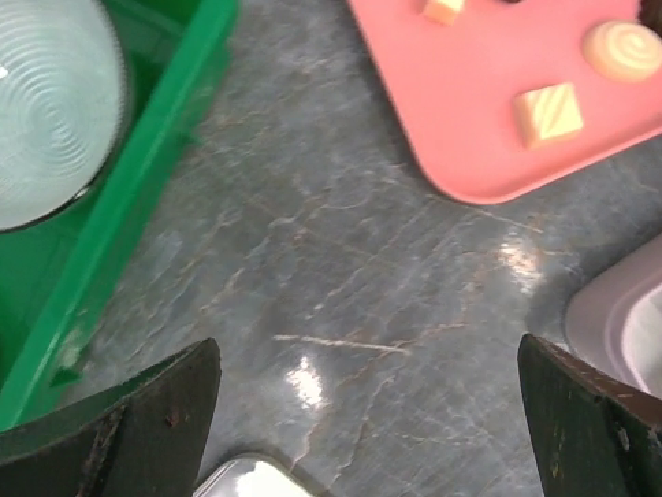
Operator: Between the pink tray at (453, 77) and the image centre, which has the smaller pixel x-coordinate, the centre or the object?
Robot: the centre
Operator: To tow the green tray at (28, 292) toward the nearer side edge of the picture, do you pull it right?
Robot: no
